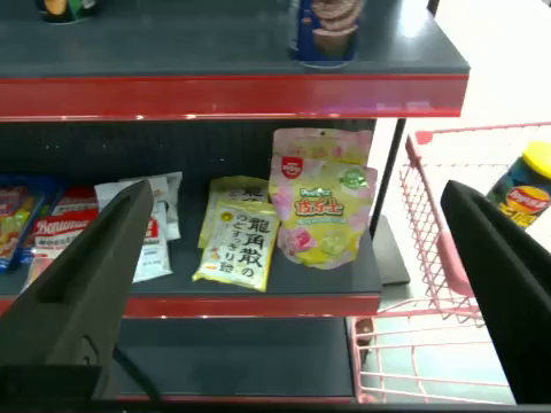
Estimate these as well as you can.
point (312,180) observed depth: 60.9 cm.
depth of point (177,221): 75.9 cm.
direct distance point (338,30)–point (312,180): 30.4 cm.
